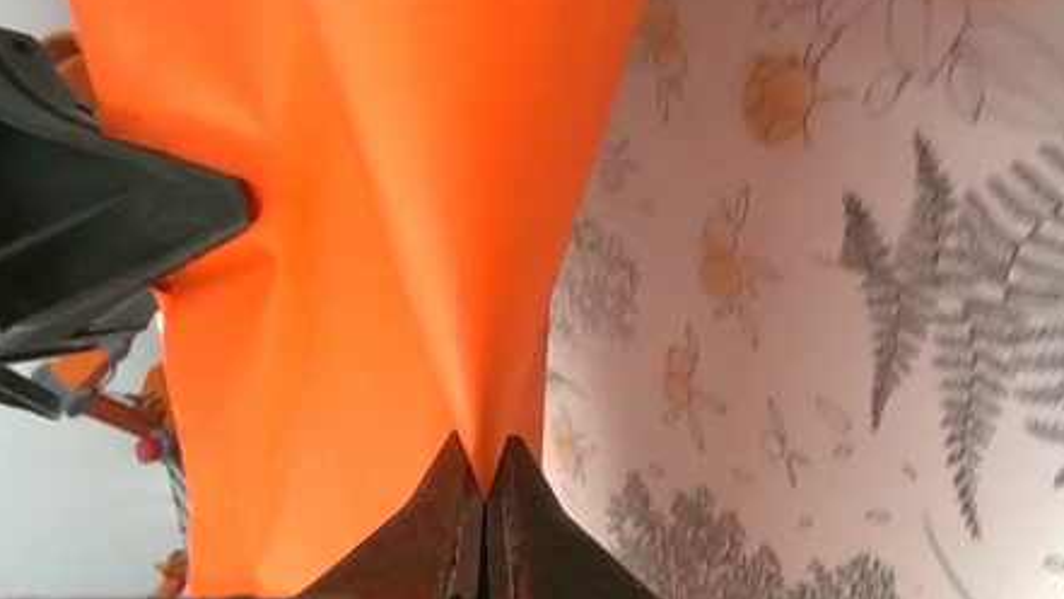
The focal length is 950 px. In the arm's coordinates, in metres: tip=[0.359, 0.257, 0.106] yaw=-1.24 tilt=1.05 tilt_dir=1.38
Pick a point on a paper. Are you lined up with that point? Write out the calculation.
Paper: at (910, 303)
Where the gripper would land if it went straight down: (860, 324)
Offset right in the image: about 0.010 m
Offset up in the image: about 0.008 m
Image right, in the arm's axes = (cos(yaw), sin(yaw)) = (cos(-1.24), sin(-1.24)) = (0.325, -0.946)
Image up, in the arm's axes = (-sin(yaw), cos(yaw)) = (0.946, 0.325)
Move = offset right * image right + offset up * image up = 0.010 * (0.325, -0.946) + 0.008 * (0.946, 0.325) = (0.011, -0.007) m
Target = tip + move = (0.359, 0.257) + (0.011, -0.007) = (0.370, 0.250) m
Distance to move = sqrt(0.011^2 + (-0.007)^2) = 0.013 m
Lined up (within 0.02 m)? 0.013 < 0.02, so yes
